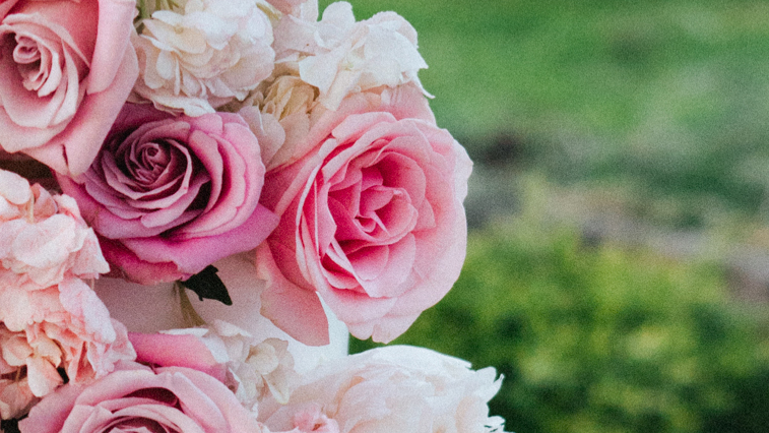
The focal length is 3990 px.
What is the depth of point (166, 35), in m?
1.296
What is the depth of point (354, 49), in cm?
133.1
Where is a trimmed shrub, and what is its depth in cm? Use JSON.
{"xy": [629, 376], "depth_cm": 308.6}
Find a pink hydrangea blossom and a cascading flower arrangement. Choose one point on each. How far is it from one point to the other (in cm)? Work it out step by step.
Pink hydrangea blossom: at (6, 299), depth ≈ 127.3 cm
Cascading flower arrangement: at (6, 139), depth ≈ 128.0 cm
Gap in the image plane ≈ 5.1 cm
Depth gap = 128.0 - 127.3 = 0.7 cm
Total distance = √(gap in the image plane² + depth gap²) = √(5.1² + 0.7²) = 5.1 cm
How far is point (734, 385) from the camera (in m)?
3.149
